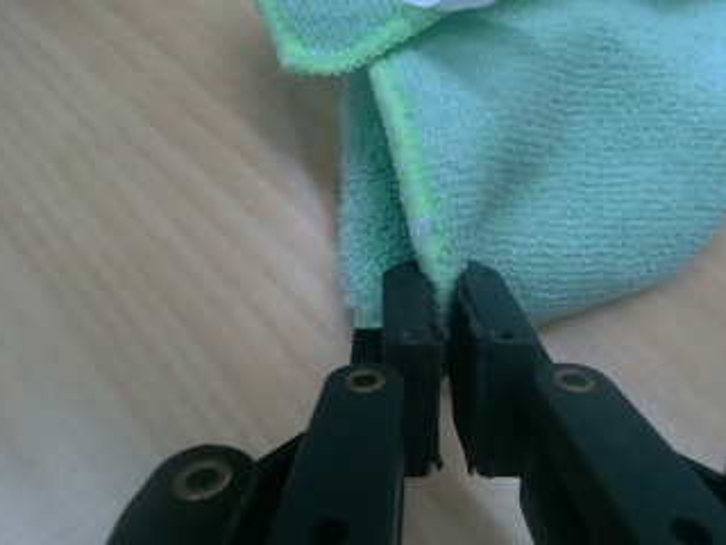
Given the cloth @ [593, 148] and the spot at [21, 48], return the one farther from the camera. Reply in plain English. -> Comparing the cloth @ [593, 148] with the spot at [21, 48], the object at greater depth is the spot at [21, 48].
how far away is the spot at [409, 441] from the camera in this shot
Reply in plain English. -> Measured from the camera, the spot at [409, 441] is 3.0 in away.
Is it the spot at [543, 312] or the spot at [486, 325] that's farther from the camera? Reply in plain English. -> Measured from the camera, the farther of the spot at [543, 312] and the spot at [486, 325] is the spot at [543, 312].
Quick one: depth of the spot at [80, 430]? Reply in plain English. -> The spot at [80, 430] sits 4.8 in from the camera.
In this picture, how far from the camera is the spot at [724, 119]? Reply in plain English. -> The camera depth at the spot at [724, 119] is 4.4 in.
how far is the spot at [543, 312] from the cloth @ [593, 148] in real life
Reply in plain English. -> The distance from the cloth @ [593, 148] to the spot at [543, 312] is 1.7 in.
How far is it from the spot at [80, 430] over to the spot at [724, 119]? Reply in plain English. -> The real-world distance between the spot at [80, 430] and the spot at [724, 119] is approximately 6.7 in.
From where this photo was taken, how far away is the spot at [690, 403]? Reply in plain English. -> By my estimate, the spot at [690, 403] is 4.3 in from the camera.
